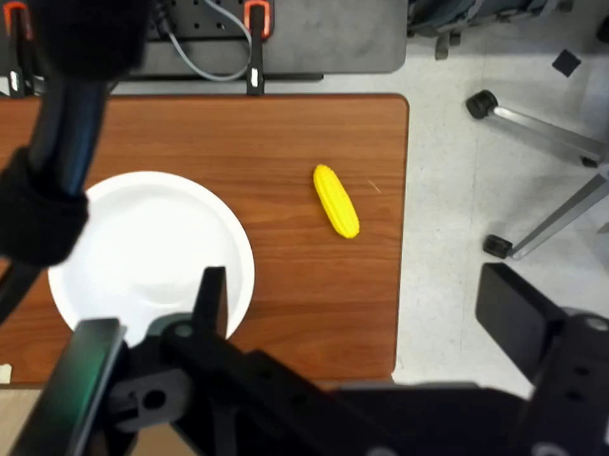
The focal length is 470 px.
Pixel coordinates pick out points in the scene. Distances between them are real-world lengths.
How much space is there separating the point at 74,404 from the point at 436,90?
1290 mm

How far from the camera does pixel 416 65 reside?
48.74 inches

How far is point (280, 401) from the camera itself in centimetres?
8.3

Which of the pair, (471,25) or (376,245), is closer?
(376,245)

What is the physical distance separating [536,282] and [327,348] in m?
0.977

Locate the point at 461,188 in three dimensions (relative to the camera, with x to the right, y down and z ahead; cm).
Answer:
(42.3, -10.7, 129.1)

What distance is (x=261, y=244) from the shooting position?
0.542m

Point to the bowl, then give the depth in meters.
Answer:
[153,247], 0.525 meters

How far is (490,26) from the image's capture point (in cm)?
123.4

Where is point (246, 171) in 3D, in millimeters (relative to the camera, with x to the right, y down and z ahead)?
(-66, -64, 525)

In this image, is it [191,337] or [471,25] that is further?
[471,25]

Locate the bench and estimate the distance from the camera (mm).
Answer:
(306, 304), 558 mm

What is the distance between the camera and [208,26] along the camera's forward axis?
1.772 feet

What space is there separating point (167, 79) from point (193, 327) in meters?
0.504

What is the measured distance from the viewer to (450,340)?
4.501ft

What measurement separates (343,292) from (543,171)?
0.976 metres

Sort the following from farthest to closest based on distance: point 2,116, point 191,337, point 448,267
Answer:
point 448,267, point 2,116, point 191,337

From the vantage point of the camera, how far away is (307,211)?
53.9 centimetres

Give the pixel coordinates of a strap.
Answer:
[30,215]

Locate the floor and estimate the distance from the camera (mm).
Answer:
(439, 284), 1336 mm

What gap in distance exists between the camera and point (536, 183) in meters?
1.302
